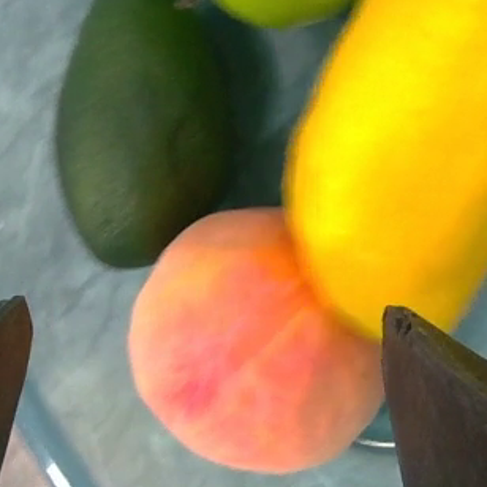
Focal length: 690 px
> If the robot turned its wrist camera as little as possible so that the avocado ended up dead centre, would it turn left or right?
Left.
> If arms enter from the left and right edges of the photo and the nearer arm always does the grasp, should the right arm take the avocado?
No.
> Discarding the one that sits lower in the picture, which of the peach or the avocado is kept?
The avocado.
